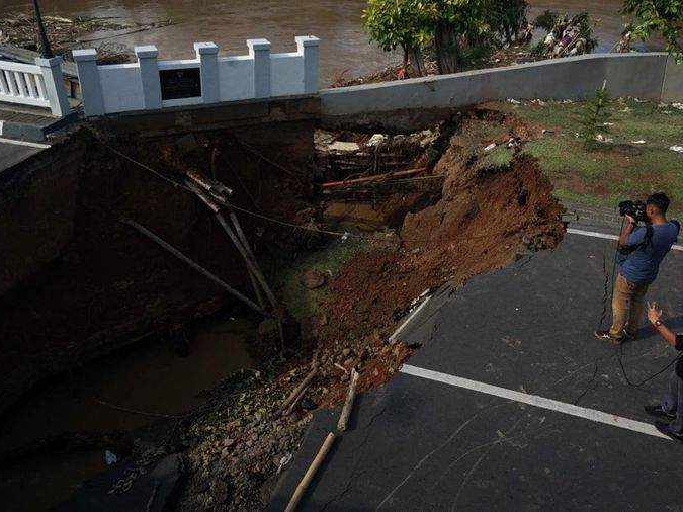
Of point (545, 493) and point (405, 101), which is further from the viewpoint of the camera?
point (405, 101)

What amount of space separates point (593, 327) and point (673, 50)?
9.79m

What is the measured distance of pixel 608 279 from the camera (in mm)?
7655

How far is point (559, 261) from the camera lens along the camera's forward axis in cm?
804

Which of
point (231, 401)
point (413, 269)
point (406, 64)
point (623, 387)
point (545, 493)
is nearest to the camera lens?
point (545, 493)

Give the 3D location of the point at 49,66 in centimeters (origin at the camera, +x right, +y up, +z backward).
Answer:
(-461, 300, -941)

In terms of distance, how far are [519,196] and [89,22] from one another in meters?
24.9

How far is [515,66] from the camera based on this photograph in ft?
45.0

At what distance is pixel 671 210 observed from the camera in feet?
29.9

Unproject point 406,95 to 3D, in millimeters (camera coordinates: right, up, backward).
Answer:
(1394, 3443, -12521)

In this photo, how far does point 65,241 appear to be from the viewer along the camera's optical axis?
31.6 feet

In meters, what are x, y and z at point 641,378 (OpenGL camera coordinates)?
(3.21, -1.32, -6.16)

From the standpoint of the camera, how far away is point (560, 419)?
18.8ft

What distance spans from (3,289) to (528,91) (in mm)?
11516

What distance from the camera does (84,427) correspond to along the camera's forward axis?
9.00 metres

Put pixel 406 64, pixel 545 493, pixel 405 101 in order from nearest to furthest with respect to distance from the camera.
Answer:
pixel 545 493 → pixel 405 101 → pixel 406 64

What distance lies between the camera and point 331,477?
17.5 feet

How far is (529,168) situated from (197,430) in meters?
6.99

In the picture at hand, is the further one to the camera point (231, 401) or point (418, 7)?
point (418, 7)

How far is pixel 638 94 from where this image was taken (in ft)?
48.4

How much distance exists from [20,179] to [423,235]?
6.60 m

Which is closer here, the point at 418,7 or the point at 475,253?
the point at 475,253

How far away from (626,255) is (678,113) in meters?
9.59
